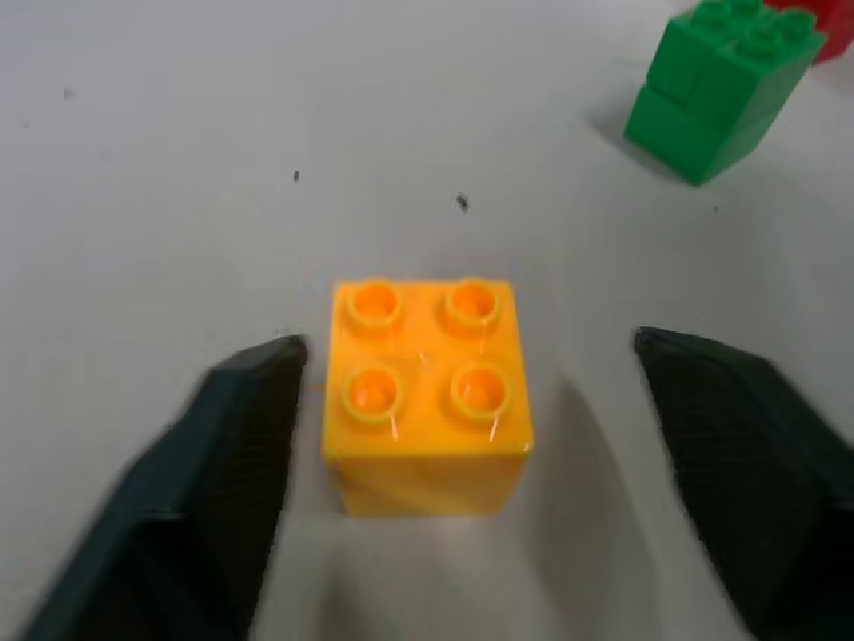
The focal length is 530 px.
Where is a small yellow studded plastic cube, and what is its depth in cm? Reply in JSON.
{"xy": [429, 433], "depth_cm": 8.5}
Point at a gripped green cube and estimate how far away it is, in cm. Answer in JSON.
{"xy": [751, 74], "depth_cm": 13.4}
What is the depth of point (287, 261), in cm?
14.3
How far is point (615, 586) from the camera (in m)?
0.098
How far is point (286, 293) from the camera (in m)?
0.136
